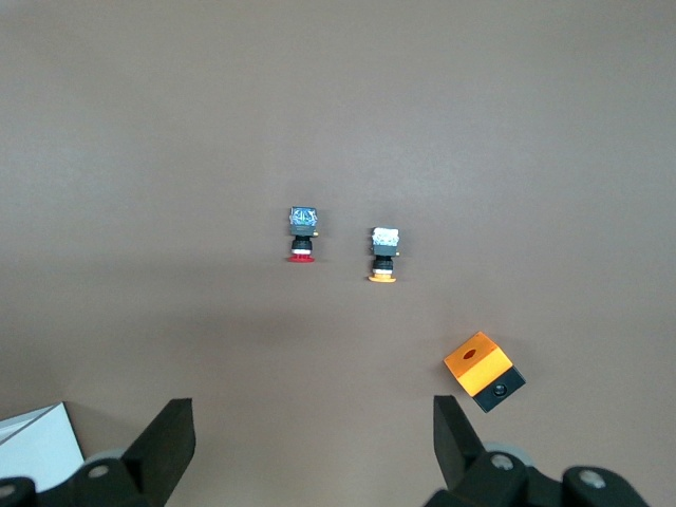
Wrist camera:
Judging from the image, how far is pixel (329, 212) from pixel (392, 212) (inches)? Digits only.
3.6
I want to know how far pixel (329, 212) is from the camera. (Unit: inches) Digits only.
23.5
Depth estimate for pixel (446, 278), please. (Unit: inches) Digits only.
23.9
